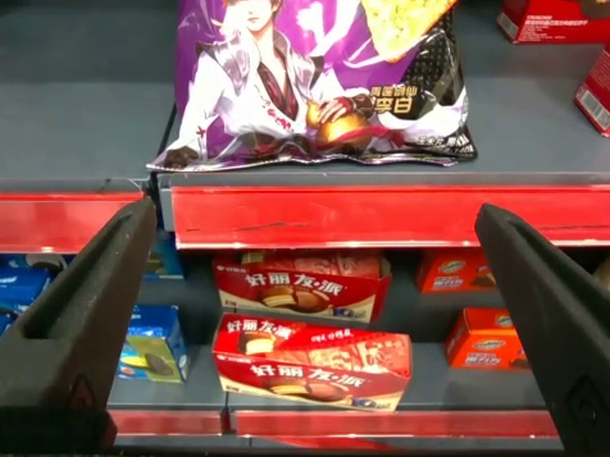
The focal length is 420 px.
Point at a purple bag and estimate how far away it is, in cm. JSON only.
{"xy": [321, 74], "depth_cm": 20.9}
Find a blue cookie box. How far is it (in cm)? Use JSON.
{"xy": [4, 289], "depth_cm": 50.1}
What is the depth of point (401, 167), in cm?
25.2
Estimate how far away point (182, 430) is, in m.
0.560
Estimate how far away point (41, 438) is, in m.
0.061
